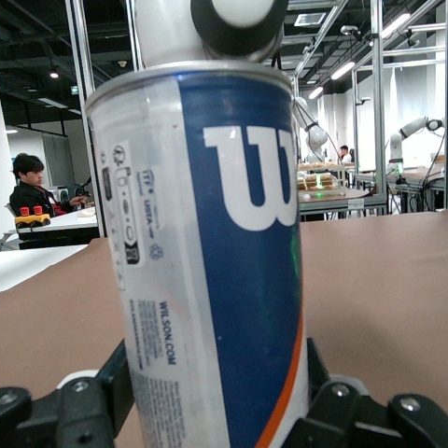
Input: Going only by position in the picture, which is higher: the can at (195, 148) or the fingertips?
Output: the can at (195, 148)
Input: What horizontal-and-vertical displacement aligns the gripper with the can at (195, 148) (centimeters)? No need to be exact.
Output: left by 0 centimetres; up by 9 centimetres
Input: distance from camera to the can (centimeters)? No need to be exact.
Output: 10 centimetres
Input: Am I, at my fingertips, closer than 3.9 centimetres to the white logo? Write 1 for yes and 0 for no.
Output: 0
